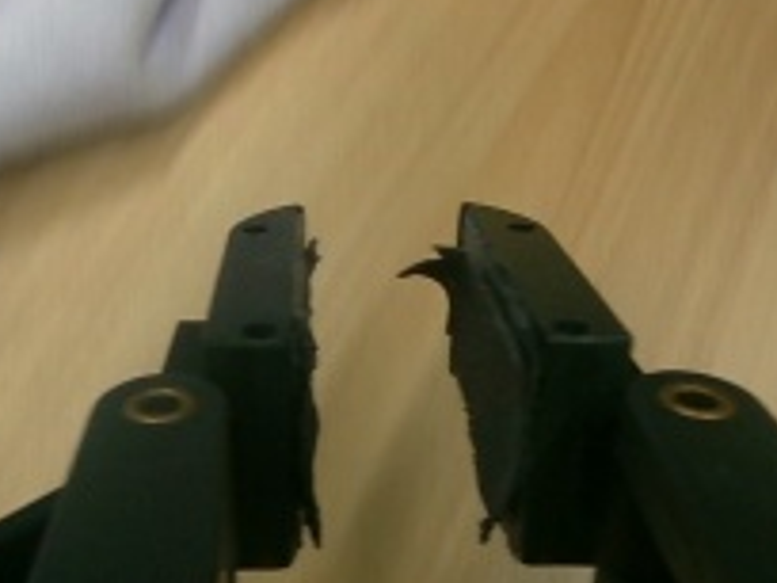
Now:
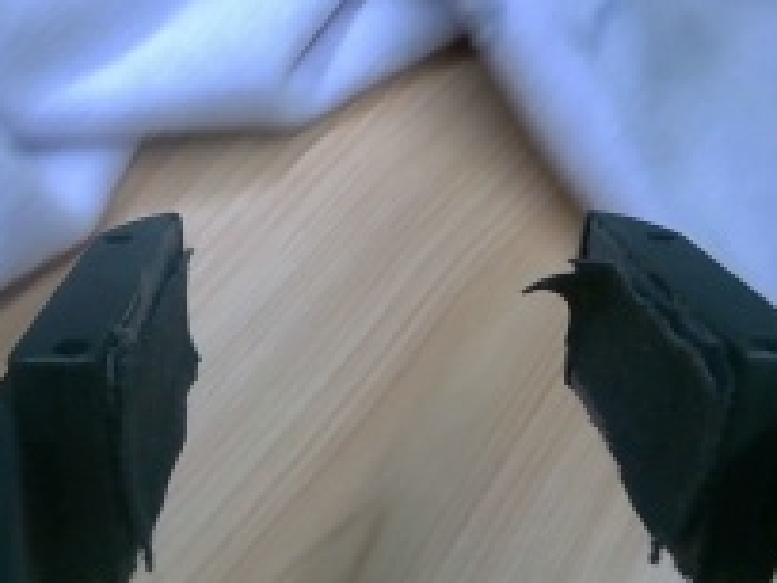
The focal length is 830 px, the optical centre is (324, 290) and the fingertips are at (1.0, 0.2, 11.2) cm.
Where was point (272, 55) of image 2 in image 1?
[116, 31]
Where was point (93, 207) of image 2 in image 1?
out of view
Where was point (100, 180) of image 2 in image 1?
out of view
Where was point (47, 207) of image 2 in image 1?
out of view
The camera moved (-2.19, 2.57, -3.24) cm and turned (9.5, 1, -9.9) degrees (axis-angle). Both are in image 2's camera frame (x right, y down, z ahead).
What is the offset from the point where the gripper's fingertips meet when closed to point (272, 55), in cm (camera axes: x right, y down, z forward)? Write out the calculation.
Same point in image 1: (116, 31)
Lens distortion: small
Corrected for the turn = (116, 31) rotated by (-9.5, -1, 9.9) degrees = (144, 143)
Shift in x = 144 - 272 = -128 px
Pixels from centre = 144 - 324 = -180 px
Depth = (focal length · move right - pixels from centre · move ahead) / shift = (830 · (-2.19) - (-180) · (-3.24)) / (-128) = (-1817.7 - 583.2) / (-128) = -2400.9 / (-128) = 18.8 cm
Right of the camera = (x - centre x) · depth / focal length = (272 - 324) · 18.8 / 830 = -1.2 cm
Down from the camera = (y - centre y) · depth / focal length = (55 - 290) · 18.8 / 830 = -5.3 cm
Offset = (right, down, depth) - fingertips = (-1.2, -5.3, 18.8) - (1.0, 0.2, 11.2) = (-2.2, -5.5, 7.6) cm
Is that point where the fingertips would close? no
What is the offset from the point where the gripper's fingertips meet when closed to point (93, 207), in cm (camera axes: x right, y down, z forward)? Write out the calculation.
Same point in image 1: out of view, so can't triangulate
Estimated depth ≈ 17.3 cm
Right of the camera = (x - centre x) · depth / focal length = (93 - 324) · 17.3 / 830 = -4.8 cm
Down from the camera = (y - centre y) · depth / focal length = (207 - 290) · 17.3 / 830 = -1.7 cm
Offset = (right, down, depth) - fingertips = (-4.8, -1.7, 17.3) - (1.0, 0.2, 11.2) = (-5.8, -1.9, 6.1) cm
Is that point where the fingertips would close? no
